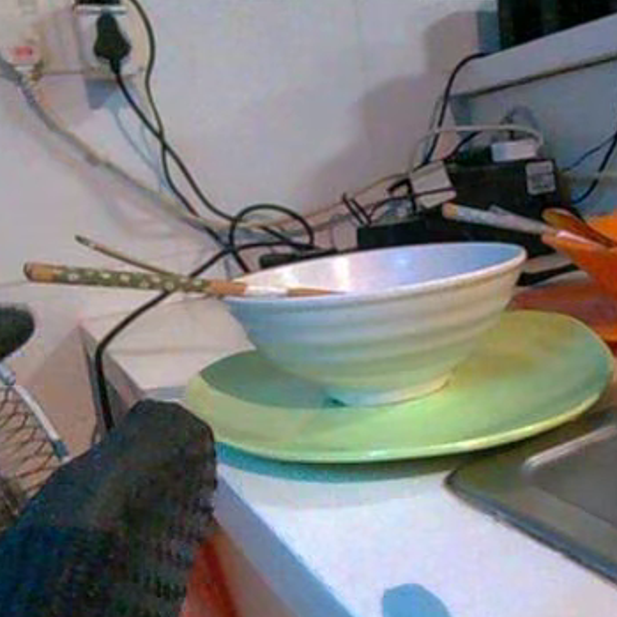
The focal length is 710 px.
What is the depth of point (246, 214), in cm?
83.7
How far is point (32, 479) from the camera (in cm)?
50.6
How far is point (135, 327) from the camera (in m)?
0.675
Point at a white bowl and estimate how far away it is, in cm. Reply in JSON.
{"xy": [379, 342], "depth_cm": 31.6}
